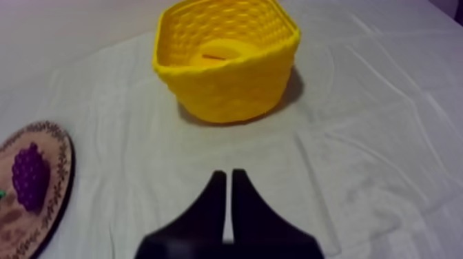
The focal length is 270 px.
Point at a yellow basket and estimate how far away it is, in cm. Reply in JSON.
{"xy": [231, 86], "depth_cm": 29.6}
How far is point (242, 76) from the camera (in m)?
0.287
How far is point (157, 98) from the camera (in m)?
0.414
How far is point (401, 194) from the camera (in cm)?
25.8
